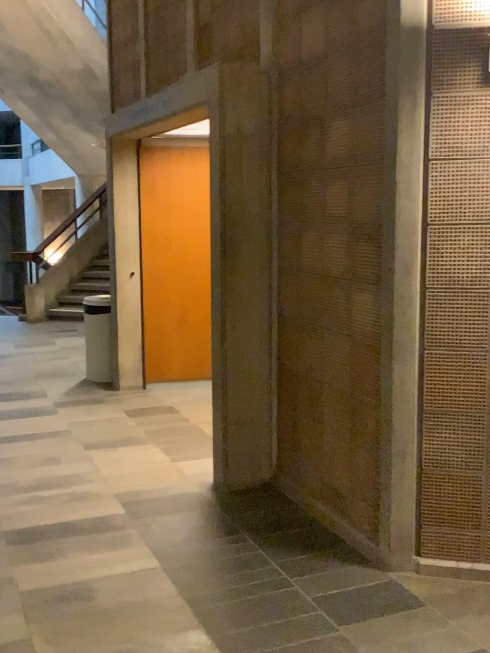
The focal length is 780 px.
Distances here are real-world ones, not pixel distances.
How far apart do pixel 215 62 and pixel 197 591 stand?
117 inches

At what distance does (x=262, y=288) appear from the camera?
4134 mm

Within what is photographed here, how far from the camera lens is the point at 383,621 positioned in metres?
2.93

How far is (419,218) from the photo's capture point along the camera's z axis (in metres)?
3.09

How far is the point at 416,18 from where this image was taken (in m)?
2.97

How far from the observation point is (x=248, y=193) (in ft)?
13.2

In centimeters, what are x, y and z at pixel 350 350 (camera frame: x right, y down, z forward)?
(47, 11, 352)

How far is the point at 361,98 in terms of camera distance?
327cm

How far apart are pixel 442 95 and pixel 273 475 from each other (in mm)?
2215

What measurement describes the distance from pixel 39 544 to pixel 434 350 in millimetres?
1948

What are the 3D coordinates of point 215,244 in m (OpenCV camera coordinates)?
(-0.16, -0.44, 4.13)

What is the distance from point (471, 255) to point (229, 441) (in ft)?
5.74

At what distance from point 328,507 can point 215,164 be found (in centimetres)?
183

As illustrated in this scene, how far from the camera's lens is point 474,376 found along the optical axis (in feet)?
10.4

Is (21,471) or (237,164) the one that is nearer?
(237,164)

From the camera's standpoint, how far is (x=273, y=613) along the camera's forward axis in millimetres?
2976

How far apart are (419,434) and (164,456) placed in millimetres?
2033

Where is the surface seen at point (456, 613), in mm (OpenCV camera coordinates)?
(791, 1076, 2981)

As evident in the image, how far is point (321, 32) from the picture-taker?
3.52 m
